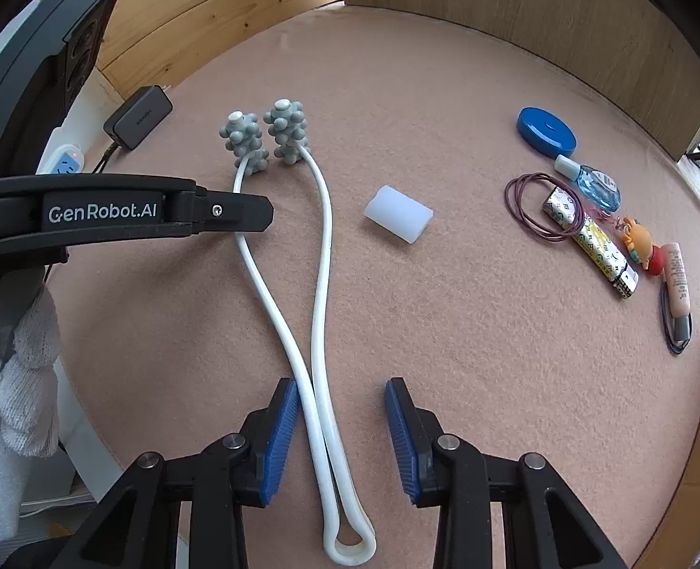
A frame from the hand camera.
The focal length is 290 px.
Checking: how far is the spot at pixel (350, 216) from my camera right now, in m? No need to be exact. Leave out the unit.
0.15

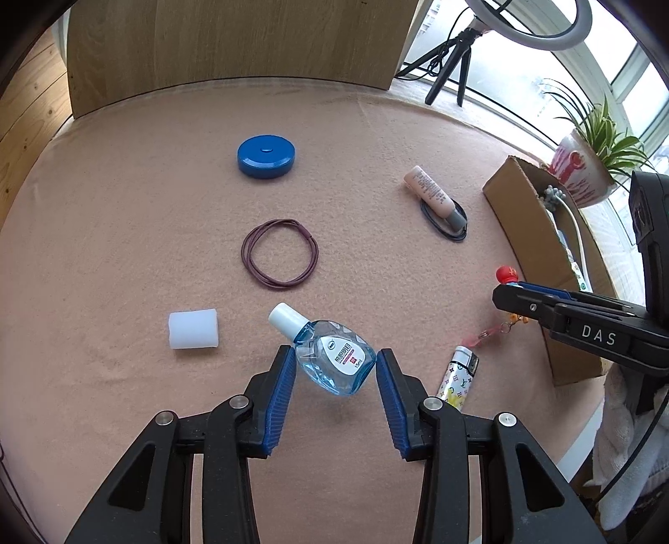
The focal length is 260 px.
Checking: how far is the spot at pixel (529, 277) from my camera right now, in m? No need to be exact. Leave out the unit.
0.22

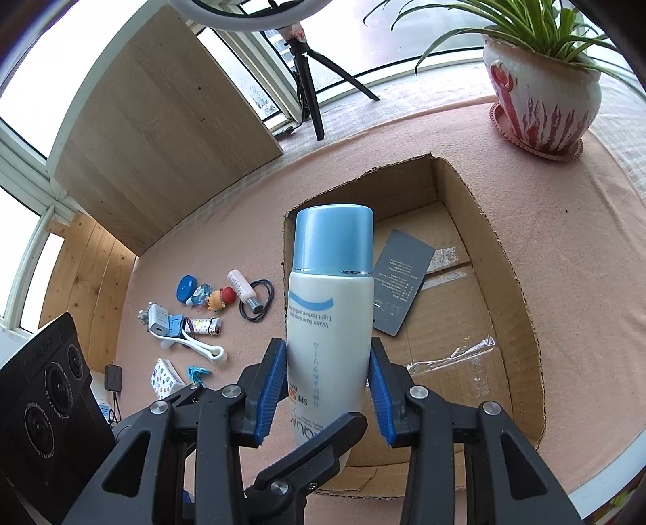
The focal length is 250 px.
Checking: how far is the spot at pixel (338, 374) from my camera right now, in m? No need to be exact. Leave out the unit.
0.09

